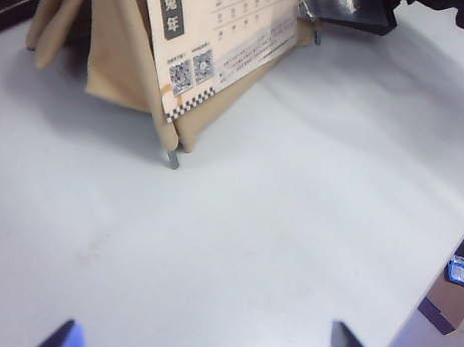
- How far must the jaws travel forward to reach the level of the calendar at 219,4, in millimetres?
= 206
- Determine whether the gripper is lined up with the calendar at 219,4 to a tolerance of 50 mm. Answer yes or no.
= Yes
